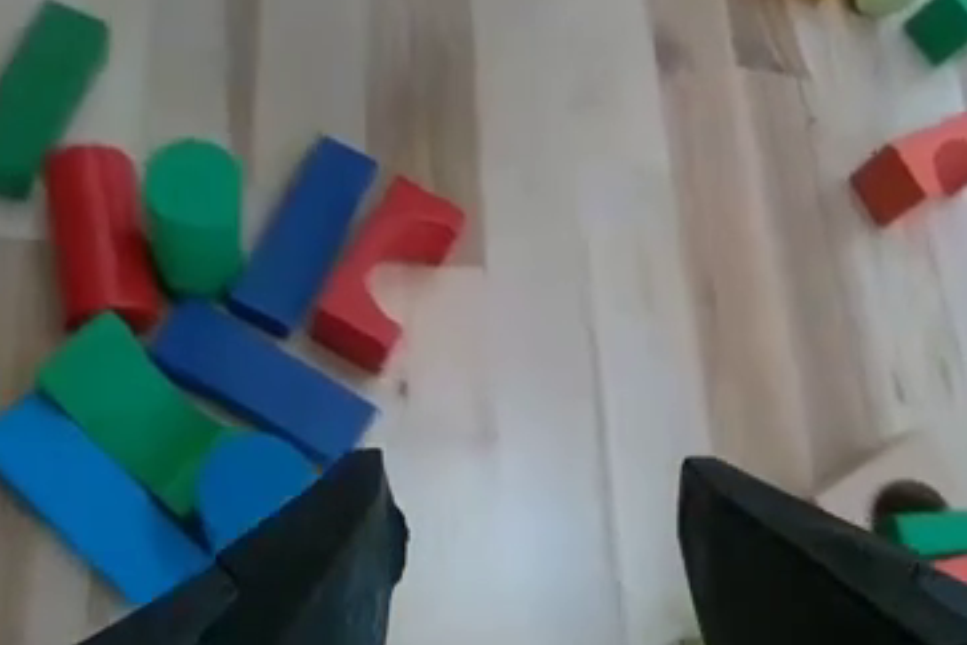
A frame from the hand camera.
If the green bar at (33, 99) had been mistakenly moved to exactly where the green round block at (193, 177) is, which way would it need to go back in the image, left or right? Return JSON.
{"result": "left"}
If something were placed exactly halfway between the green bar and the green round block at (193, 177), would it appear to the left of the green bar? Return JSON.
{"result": "no"}
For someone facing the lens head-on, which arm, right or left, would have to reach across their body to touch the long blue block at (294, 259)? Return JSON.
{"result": "left"}
